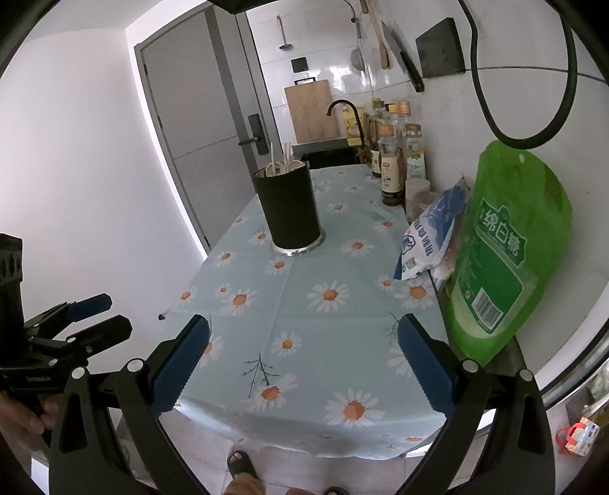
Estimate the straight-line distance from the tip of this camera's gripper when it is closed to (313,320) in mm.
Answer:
204

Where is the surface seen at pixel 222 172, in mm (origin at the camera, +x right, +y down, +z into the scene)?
(-563, -569, 1535)

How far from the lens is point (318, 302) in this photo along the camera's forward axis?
1.146 feet

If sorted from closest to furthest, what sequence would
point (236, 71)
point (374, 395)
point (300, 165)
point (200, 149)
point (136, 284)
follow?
point (374, 395), point (300, 165), point (236, 71), point (136, 284), point (200, 149)

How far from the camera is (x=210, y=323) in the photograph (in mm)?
355

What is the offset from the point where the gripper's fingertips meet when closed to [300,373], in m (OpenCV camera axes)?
(-0.003, 0.111, 0.129)

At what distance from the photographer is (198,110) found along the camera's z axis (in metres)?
1.262

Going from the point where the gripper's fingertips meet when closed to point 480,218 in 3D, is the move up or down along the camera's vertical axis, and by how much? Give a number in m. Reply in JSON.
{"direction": "up", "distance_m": 0.073}

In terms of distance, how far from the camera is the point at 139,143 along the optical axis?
1.272m

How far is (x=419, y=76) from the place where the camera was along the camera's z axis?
1.118 feet

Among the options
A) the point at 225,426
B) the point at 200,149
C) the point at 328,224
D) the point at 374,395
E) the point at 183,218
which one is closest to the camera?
the point at 374,395

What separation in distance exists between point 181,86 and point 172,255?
129.5cm

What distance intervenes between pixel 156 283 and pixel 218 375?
1.557 meters

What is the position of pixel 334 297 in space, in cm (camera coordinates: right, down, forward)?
(5.0, 6.8, 35.2)

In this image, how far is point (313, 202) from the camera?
441mm

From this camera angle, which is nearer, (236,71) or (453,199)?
(453,199)

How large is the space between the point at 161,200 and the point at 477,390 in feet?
6.373

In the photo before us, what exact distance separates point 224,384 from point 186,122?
1.677m

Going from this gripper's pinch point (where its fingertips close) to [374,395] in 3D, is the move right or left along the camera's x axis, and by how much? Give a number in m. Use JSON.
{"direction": "right", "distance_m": 0.079}

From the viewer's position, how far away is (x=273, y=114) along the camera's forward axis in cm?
123.1

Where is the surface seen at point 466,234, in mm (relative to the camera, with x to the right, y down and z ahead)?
(205, -22, 239)

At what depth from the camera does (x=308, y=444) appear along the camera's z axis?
22.5 centimetres

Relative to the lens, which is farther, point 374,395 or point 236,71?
point 236,71

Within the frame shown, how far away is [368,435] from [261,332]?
20.6 centimetres

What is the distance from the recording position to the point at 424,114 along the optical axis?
39.6 cm

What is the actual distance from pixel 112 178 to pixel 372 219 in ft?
5.152

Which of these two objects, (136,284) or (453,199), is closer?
(453,199)
